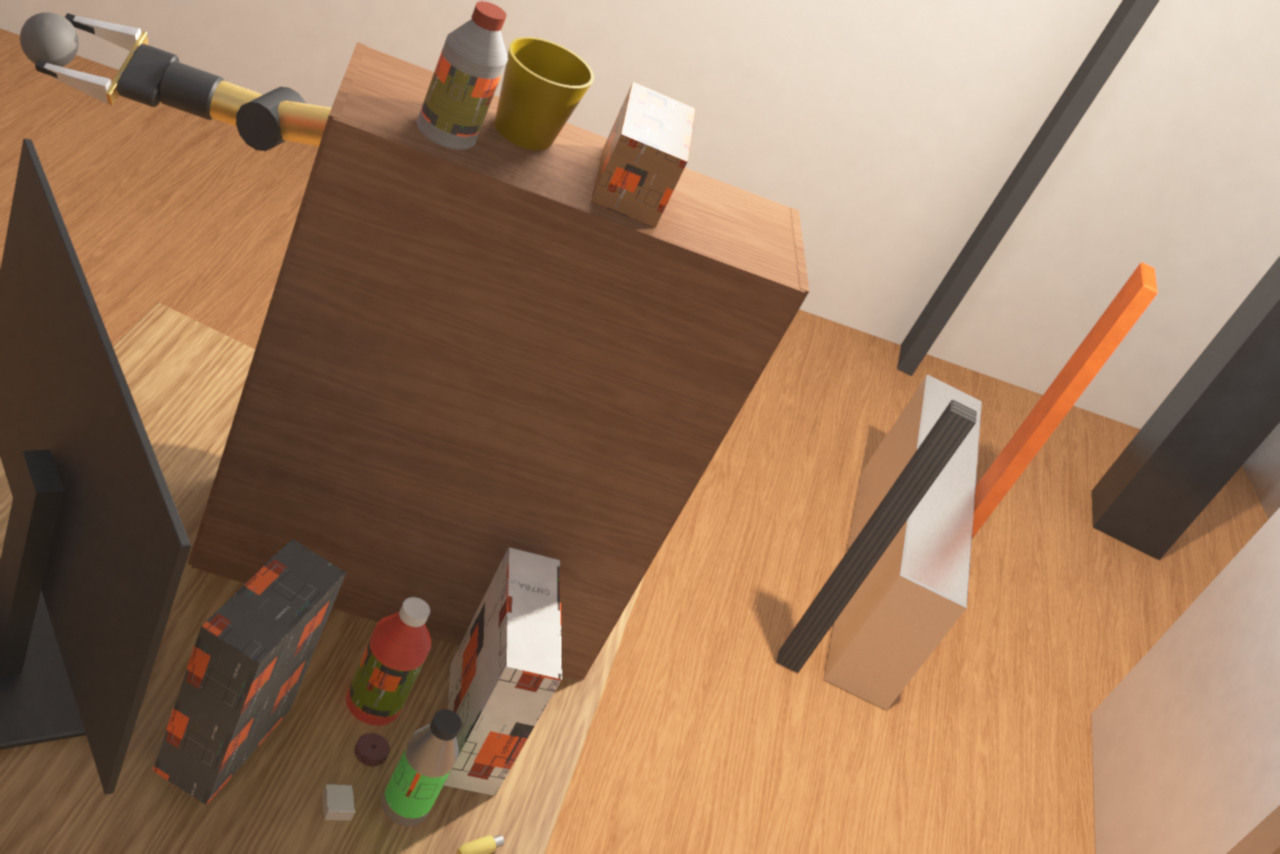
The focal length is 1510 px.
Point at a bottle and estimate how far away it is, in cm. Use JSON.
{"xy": [422, 770], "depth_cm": 154.8}
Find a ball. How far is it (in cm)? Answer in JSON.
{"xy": [49, 39], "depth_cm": 179.2}
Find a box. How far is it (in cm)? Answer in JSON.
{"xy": [644, 155], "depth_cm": 143.0}
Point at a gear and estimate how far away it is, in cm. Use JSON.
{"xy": [372, 749], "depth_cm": 164.6}
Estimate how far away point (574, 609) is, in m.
1.783
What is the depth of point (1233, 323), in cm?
394.9
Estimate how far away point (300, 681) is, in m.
1.619
